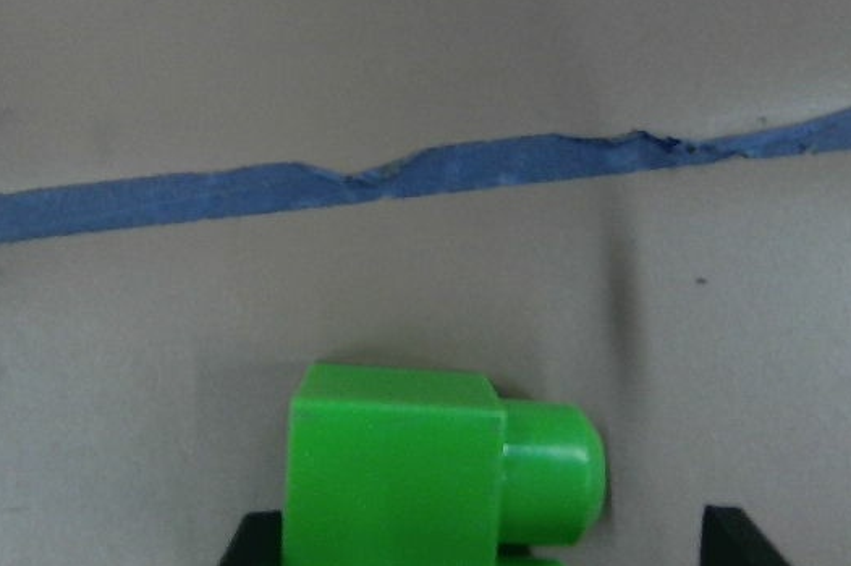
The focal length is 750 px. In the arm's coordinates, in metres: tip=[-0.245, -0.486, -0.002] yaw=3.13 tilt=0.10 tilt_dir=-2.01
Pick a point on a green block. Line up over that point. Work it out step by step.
Green block: at (418, 471)
Going straight down, the gripper lands at: (490, 538)
Error right in the image ≈ -0.016 m
Error up in the image ≈ 0.024 m
Image right, in the arm's axes = (cos(yaw), sin(yaw)) = (cos(3.13), sin(3.13)) = (-1.000, 0.012)
Image up, in the arm's axes = (-sin(yaw), cos(yaw)) = (-0.012, -1.000)
Move = error right × image right + error up × image up = -0.016 × (-1.000, 0.012) + 0.024 × (-0.012, -1.000) = (0.016, -0.024) m
Target = tip + move = (-0.245, -0.486) + (0.016, -0.024) = (-0.229, -0.510) m
Length of the move = √(0.016² + (-0.024)²) = 0.029 m
Lined up before moving (within 0.02 m)? 0.029 ≥ 0.02, so no
